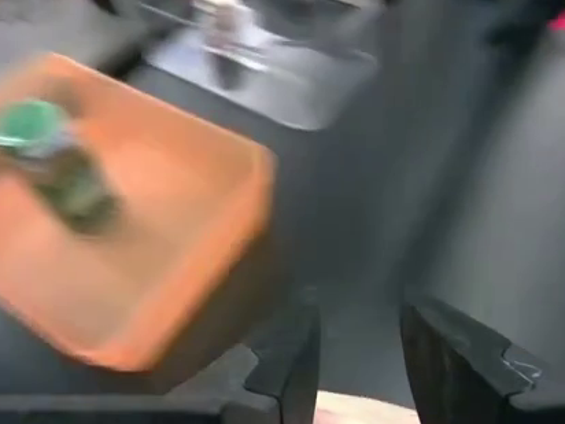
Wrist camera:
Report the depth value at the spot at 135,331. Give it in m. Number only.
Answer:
0.274
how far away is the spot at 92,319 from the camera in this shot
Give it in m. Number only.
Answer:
0.339
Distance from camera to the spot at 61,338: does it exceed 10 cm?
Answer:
yes
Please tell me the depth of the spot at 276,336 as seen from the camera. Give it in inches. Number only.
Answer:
3.0
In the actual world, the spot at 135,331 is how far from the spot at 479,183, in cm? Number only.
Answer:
31.0
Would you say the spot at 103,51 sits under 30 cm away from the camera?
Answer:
no
